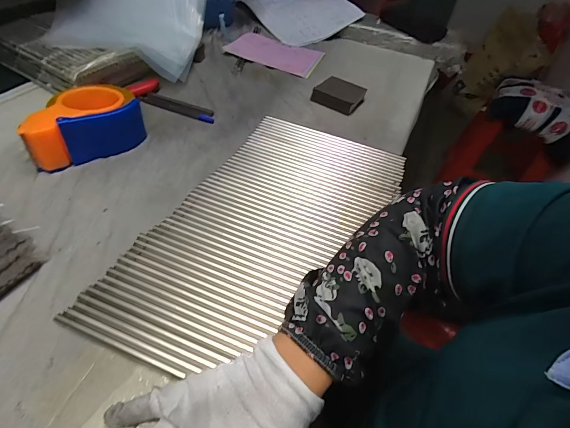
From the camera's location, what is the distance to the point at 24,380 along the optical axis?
25.9 centimetres

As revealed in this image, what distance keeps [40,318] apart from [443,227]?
35.1 centimetres

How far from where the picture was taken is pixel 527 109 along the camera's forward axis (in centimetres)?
120.1

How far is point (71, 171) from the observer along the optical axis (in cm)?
41.6

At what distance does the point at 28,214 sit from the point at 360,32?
2.453 feet

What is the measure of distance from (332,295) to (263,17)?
0.75 meters

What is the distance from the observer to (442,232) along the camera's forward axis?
0.871ft

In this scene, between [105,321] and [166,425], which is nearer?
[166,425]

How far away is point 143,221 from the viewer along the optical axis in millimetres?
373

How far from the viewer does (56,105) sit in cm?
41.4

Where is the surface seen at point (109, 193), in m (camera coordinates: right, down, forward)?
(-0.212, -0.025, 0.399)

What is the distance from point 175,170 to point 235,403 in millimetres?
302

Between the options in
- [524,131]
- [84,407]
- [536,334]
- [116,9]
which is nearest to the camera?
[536,334]

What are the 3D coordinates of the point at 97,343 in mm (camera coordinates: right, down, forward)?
(-160, 111, 282)

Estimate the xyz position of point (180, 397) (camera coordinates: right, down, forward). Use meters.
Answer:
(-0.075, 0.132, 0.240)

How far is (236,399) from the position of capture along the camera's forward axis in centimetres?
23.1

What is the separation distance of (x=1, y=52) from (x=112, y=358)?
1.913 ft

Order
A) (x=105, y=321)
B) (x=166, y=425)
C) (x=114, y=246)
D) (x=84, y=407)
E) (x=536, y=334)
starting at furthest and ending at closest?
(x=114, y=246)
(x=105, y=321)
(x=84, y=407)
(x=166, y=425)
(x=536, y=334)

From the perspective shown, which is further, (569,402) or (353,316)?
(353,316)

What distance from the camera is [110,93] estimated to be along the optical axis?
458 millimetres

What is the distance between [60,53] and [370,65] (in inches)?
23.69

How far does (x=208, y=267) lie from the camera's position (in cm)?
34.1

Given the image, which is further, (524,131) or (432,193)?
(524,131)
